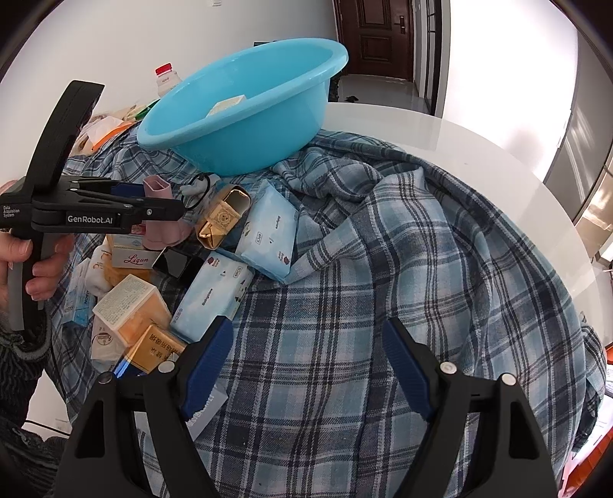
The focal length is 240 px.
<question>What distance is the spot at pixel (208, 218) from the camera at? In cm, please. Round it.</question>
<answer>Around 17 cm</answer>
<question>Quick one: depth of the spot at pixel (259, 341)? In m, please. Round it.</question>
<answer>Around 0.17 m</answer>
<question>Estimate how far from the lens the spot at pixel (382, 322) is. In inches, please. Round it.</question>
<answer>Around 6 in</answer>
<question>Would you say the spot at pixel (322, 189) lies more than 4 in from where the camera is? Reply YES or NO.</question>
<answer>YES</answer>
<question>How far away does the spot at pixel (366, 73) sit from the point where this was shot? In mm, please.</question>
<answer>Around 2913 mm</answer>
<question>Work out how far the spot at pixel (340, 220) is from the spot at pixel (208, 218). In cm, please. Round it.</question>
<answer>Around 12 cm</answer>
